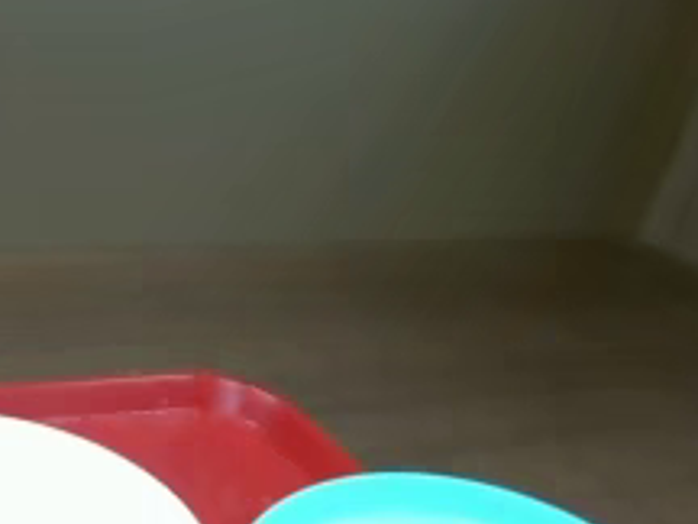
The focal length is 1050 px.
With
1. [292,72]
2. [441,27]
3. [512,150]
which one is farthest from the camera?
[512,150]

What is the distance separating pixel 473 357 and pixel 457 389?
6.3 centimetres

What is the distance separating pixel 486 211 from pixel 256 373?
1.381 ft

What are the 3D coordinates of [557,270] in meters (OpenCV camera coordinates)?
(0.173, 0.008, 0.956)

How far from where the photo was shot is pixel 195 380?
21.35 inches

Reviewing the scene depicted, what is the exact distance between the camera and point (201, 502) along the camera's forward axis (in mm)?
464

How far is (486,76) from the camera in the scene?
905 mm

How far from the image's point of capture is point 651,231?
113.2cm

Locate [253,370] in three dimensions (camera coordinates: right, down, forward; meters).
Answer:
(-0.057, 0.064, 0.614)

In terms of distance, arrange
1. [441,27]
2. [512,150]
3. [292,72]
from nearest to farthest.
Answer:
[292,72] → [441,27] → [512,150]

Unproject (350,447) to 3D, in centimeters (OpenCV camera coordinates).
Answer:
(-0.1, 9.8, 55.9)

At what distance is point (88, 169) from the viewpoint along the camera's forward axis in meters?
0.697

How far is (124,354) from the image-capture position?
0.585 m

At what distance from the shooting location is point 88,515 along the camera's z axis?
42.1 cm

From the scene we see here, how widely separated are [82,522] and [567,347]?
45.6 cm

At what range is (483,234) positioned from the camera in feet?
3.248

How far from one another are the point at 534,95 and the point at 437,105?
0.111 m

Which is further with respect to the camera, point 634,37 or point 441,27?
point 634,37

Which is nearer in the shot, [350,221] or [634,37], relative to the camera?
[350,221]

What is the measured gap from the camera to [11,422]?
445 mm

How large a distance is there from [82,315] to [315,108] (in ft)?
0.893

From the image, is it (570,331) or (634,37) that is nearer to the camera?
(570,331)

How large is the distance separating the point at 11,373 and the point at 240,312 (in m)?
0.190
